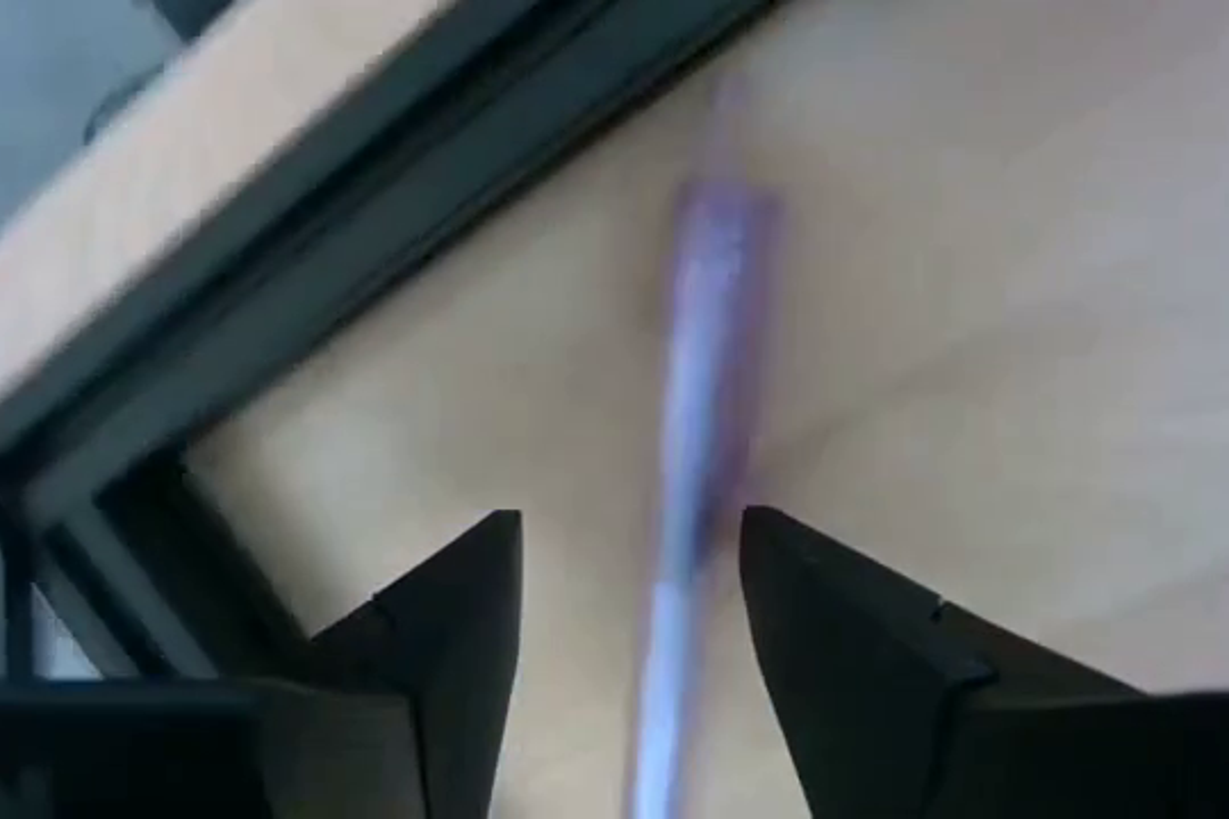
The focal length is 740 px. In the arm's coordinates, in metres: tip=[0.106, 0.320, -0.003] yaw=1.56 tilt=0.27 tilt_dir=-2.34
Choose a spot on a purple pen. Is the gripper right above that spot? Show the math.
Purple pen: pixel (729, 208)
Spot straight below the gripper: (640, 536)
Error right in the image ~ 0.011 m
Error up in the image ~ 0.048 m
Image right, in the arm's axes = (cos(yaw), sin(yaw)) = (cos(1.56), sin(1.56)) = (0.011, 1.000)
Image up, in the arm's axes = (-sin(yaw), cos(yaw)) = (-1.000, 0.011)
Move = error right * image right + error up * image up = 0.011 * (0.011, 1.000) + 0.048 * (-1.000, 0.011) = (-0.048, 0.012) m
New position = tip + move = (0.106, 0.320) + (-0.048, 0.012) = (0.058, 0.332) m
Length of the move = sqrt((-0.048)**2 + 0.012**2) = 0.049 m
Lined up (within 0.02 m)? 0.049 >= 0.02, so no
